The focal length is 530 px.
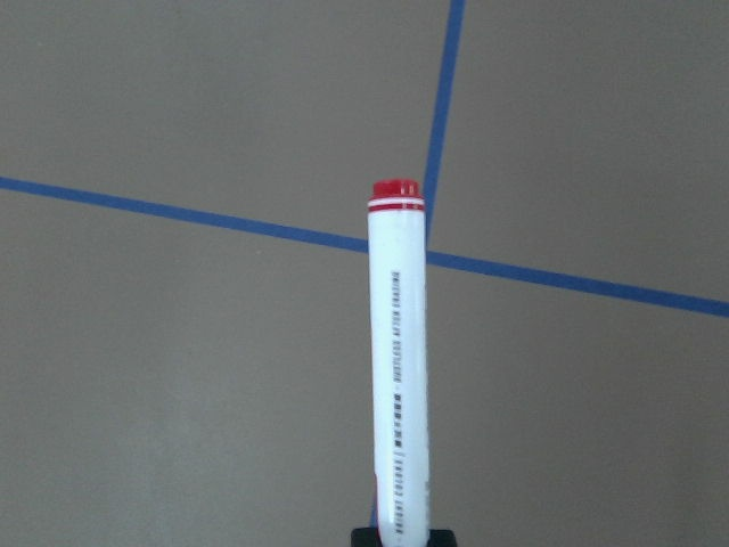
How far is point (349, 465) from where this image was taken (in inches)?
16.18

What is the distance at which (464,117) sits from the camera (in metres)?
0.372

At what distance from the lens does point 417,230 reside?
12.9 centimetres

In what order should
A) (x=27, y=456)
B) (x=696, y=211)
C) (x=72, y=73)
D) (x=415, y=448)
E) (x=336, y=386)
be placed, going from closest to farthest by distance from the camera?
1. (x=415, y=448)
2. (x=696, y=211)
3. (x=336, y=386)
4. (x=72, y=73)
5. (x=27, y=456)

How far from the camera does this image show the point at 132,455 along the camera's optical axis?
1.487 ft

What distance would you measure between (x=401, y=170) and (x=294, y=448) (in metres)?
0.232

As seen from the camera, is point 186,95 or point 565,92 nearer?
point 565,92

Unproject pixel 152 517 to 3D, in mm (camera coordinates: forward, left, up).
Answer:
(454, 183, -209)

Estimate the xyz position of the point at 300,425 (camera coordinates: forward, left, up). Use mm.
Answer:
(417, 51, -118)

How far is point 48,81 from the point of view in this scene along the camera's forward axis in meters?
0.442

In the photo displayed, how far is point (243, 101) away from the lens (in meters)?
0.406

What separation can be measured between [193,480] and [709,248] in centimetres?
42.6

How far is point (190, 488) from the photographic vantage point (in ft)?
1.455

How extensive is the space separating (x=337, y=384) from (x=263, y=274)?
0.104 meters

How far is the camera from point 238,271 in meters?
0.419

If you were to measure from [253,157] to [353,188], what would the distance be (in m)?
0.083

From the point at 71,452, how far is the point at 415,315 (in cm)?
45.8

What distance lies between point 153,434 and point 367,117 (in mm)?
314

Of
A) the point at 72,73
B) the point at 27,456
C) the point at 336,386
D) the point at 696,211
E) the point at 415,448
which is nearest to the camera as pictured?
the point at 415,448

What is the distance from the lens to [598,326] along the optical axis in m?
0.364

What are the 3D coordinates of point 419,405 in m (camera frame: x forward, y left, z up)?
(0.130, -0.014, -0.032)

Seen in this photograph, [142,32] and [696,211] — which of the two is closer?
[696,211]
